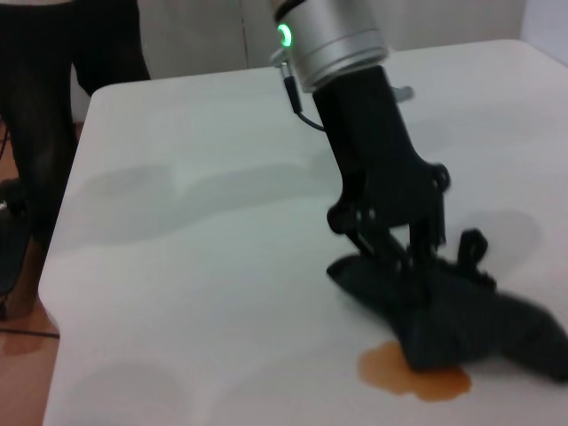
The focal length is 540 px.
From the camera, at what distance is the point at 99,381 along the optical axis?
13.07 inches

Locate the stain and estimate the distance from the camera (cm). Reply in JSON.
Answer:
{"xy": [410, 374], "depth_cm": 32.1}

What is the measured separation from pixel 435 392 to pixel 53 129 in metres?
1.11

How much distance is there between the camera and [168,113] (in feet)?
2.05

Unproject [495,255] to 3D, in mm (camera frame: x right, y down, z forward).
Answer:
(153, 30, 403)

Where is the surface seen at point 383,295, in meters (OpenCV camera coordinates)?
(0.057, 0.050, 0.330)

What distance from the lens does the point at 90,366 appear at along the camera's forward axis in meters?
0.34

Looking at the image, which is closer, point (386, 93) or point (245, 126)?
point (386, 93)

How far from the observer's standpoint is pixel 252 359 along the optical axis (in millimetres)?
338

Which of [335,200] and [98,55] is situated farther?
[98,55]

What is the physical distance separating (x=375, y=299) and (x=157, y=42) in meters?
1.75

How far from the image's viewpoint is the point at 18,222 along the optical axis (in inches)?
65.33

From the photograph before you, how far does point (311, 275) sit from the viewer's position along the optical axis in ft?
1.30

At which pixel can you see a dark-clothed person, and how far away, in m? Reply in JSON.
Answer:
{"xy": [54, 80], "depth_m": 1.138}

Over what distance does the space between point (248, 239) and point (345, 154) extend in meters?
0.15

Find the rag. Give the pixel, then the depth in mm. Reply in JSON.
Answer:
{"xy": [478, 324], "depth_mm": 303}

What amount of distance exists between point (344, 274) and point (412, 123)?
274 mm

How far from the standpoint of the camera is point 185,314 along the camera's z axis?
373mm

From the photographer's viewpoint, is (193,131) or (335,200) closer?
(335,200)

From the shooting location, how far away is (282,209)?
0.47 metres
